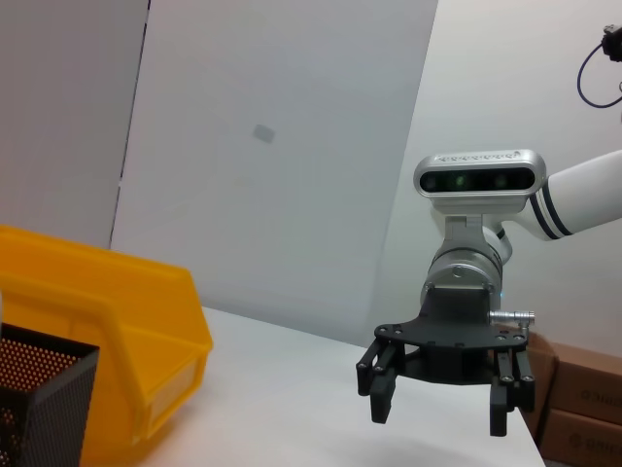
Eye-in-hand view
### is the spot at (357,437) behind the spot at (507,123) depth-wise
A) No B) Yes
A) No

### Compared with the spot at (314,35), is the spot at (208,449) closer to the camera?
A) No B) Yes
B) Yes

### Find the depth of the spot at (300,111).
A) 49.1 inches B) 21.9 inches C) 32.8 inches
C) 32.8 inches

### Is the distance from the camera to the spot at (104,422) smaller than the distance from the camera to the spot at (145,318)?
A) Yes B) No
A) Yes

